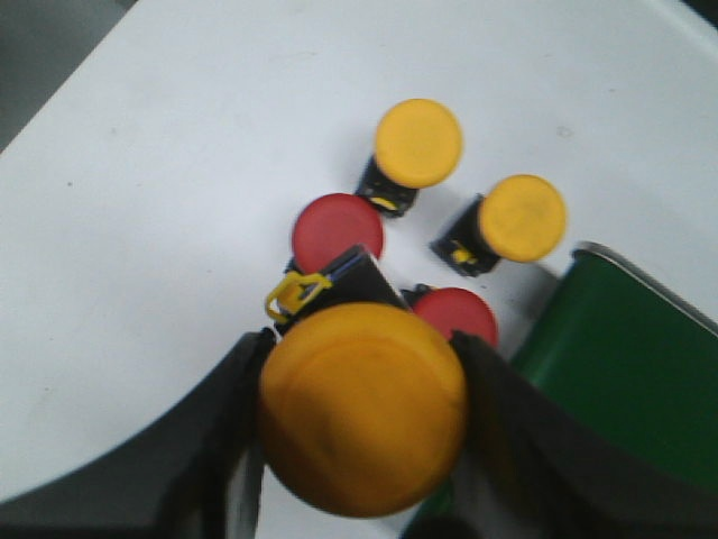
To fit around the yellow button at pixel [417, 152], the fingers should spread 3.6 cm.
